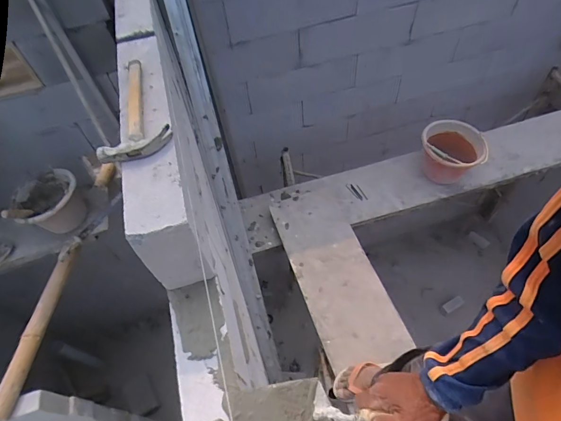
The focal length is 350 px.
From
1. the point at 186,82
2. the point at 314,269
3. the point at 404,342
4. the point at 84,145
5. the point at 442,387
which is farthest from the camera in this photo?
the point at 84,145

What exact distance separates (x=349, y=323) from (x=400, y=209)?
67.7 centimetres

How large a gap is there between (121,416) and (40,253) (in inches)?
43.41

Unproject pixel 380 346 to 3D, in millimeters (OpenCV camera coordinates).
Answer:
(363, 496, 1292)

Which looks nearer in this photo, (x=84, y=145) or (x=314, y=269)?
(x=314, y=269)

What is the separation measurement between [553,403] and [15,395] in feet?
5.850

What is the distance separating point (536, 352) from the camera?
1.305 ft

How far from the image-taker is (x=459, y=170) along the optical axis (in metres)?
1.745

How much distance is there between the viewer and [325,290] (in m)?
1.439

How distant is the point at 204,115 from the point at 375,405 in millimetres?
1060

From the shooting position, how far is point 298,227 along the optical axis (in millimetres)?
1609

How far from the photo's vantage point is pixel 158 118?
71.2 cm

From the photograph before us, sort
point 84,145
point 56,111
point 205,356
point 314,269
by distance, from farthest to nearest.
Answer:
1. point 84,145
2. point 56,111
3. point 314,269
4. point 205,356

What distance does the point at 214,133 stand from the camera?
52.24 inches

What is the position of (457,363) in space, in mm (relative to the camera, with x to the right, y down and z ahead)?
(219, 189, 437)

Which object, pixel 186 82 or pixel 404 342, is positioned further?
pixel 404 342

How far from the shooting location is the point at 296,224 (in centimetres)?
161.8

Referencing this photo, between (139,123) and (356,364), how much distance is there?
42.24 inches

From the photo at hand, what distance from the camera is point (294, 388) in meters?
0.538

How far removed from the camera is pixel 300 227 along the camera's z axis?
1.612 metres

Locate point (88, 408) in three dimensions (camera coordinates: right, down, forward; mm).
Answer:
(-963, 996, 1778)

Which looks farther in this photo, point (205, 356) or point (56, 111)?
point (56, 111)

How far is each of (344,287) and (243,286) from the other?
0.411 meters
